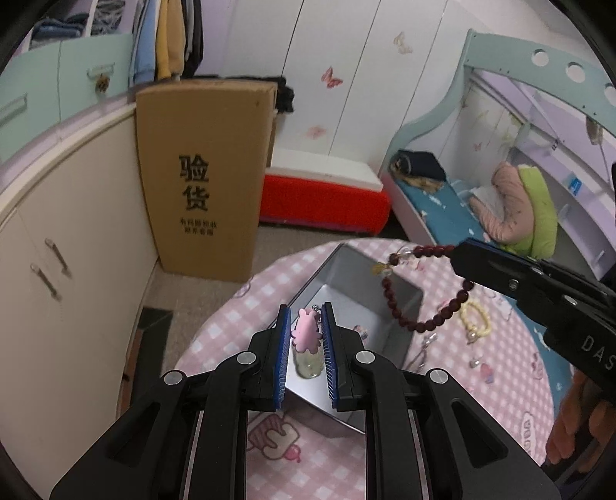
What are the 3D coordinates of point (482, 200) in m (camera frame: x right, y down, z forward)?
(1.179, -0.368, 1.224)

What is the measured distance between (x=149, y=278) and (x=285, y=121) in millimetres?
1126

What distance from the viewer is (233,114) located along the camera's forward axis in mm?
568

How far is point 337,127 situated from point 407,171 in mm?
498

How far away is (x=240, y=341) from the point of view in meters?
0.203

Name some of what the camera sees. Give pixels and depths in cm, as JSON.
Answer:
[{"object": "tall brown cardboard box", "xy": [203, 180], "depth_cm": 72.2}]

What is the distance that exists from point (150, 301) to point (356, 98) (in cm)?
153.4

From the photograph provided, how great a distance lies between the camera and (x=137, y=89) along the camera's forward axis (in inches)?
21.09

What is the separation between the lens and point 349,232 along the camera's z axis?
1.496 metres

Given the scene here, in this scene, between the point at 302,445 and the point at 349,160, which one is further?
the point at 349,160

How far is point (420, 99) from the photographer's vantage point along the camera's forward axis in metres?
1.135

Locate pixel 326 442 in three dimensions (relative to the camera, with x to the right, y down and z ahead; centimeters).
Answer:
(1.9, 15.5, 15.2)

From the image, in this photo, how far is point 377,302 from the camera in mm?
242

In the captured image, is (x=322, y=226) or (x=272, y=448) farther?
(x=322, y=226)

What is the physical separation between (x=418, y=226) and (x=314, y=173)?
602mm

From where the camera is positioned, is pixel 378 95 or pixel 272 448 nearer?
pixel 272 448

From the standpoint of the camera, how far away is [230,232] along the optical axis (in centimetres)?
89.7

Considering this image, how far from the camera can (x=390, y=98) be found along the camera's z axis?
115.0 cm
